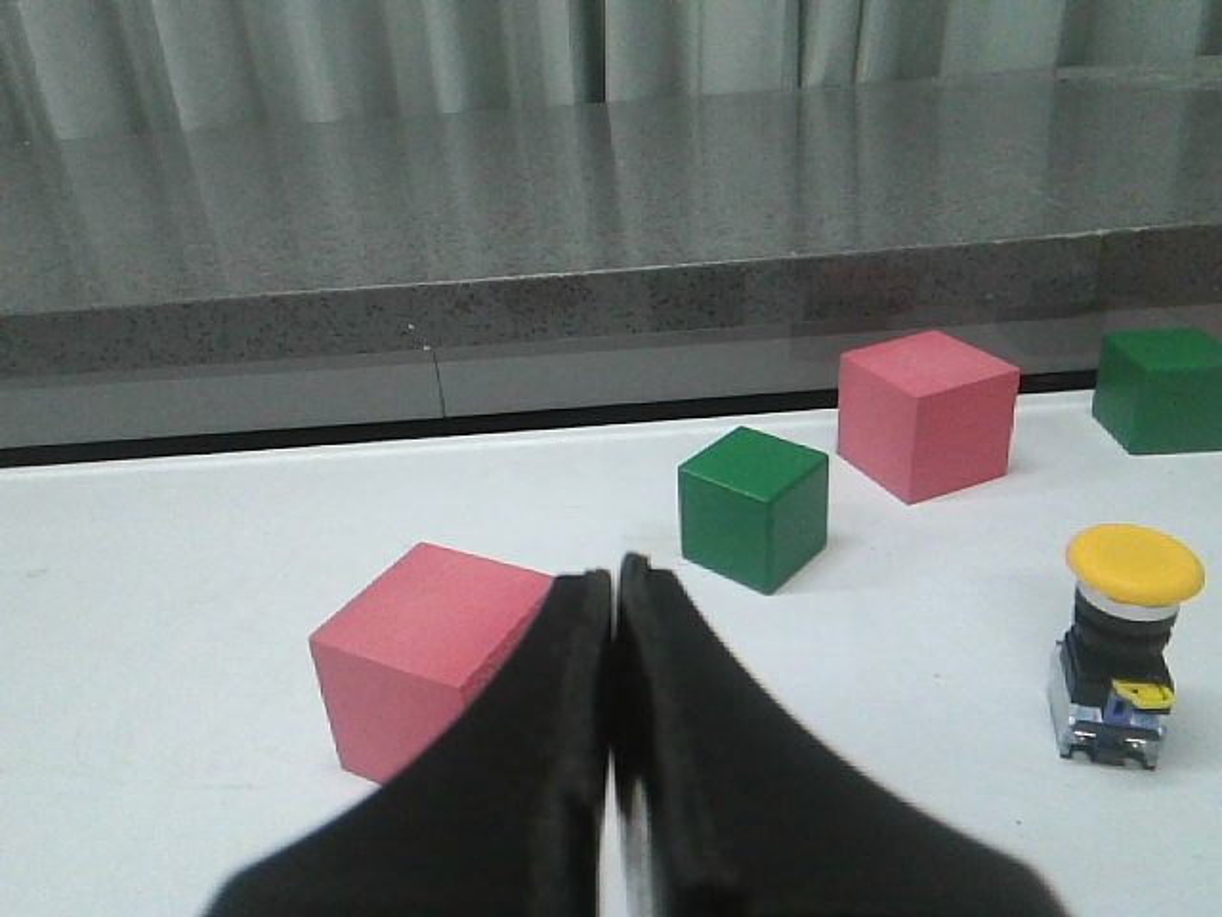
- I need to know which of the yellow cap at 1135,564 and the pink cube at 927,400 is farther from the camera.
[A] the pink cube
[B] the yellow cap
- A
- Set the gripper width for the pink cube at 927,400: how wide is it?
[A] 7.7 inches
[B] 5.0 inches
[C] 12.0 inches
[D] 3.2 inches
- D
